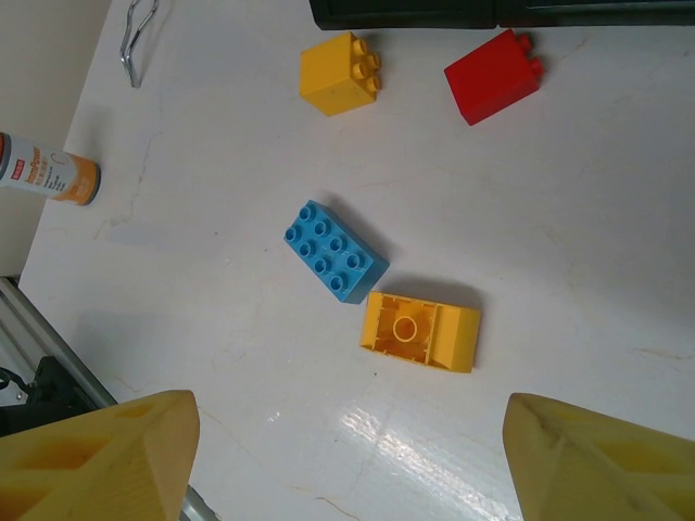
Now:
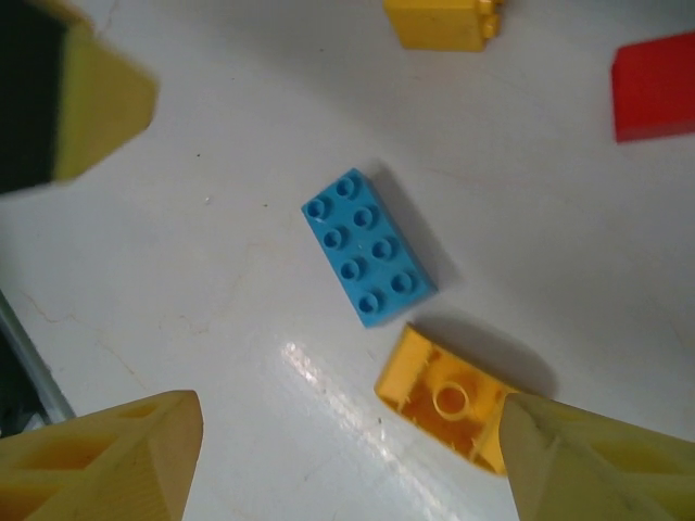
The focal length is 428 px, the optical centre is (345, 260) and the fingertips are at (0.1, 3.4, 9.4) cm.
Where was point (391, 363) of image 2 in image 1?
[364, 321]
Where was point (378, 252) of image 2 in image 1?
[335, 246]
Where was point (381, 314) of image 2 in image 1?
[348, 287]
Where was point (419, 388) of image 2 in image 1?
[383, 328]
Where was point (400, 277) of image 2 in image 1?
[352, 257]
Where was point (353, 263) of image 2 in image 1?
[321, 259]
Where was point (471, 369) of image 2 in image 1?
[413, 301]
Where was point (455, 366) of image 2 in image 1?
[403, 304]
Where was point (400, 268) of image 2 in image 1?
[351, 252]
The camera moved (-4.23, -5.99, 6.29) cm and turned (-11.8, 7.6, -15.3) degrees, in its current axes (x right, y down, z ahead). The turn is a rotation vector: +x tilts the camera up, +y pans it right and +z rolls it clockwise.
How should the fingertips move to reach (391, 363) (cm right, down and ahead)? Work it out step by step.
In image 1: (364, 321)
Lens distortion: small
Without the rotation = (364, 321) rotated by (11.8, -7.6, 15.3) degrees = (303, 229)
Shift in y = 229 − 363 = -134 px
Pixels from centre = 229 − 260 = -31 px
Depth = (focal length × move down − pixels from centre × move ahead) / shift = (428 × (-5.99) − (-31) × 6.29) / (-134) = (-2563.72 − (-194.99)) / (-134) = -2368.73 / (-134) = 17.7 cm
Right of the camera = (x − centre x) × depth / focal length = (391 − 345) × 17.7 / 428 = 1.9 cm
Down from the camera = (y − centre y) × depth / focal length = (363 − 260) × 17.7 / 428 = 4.3 cm
From the fingertips = (right, down, depth) − fingertips = (1.9, 4.3, 17.7) − (0.1, 3.4, 9.4) = (1.8, 0.9, 8.3) cm
Between the fingers? no
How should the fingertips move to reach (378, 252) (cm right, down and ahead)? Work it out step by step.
In image 1: (335, 246)
Lens distortion: small
Without the rotation = (335, 246) rotated by (11.8, -7.6, 15.3) degrees = (293, 146)
Shift in y = 146 − 252 = -106 px
Pixels from centre = 146 − 260 = -114 px
Depth = (focal length × move down − pixels from centre × move ahead) / shift = (428 × (-5.99) − (-114) × 6.29) / (-106) = (-2563.72 − (-717.06)) / (-106) = -1846.66 / (-106) = 17.4 cm
Right of the camera = (x − centre x) × depth / focal length = (378 − 345) × 17.4 / 428 = 1.3 cm
Down from the camera = (y − centre y) × depth / focal length = (252 − 260) × 17.4 / 428 = -0.3 cm
From the fingertips = (right, down, depth) − fingertips = (1.3, -0.3, 17.4) − (0.1, 3.4, 9.4) = (1.2, -3.7, 8.0) cm
Between the fingers? no
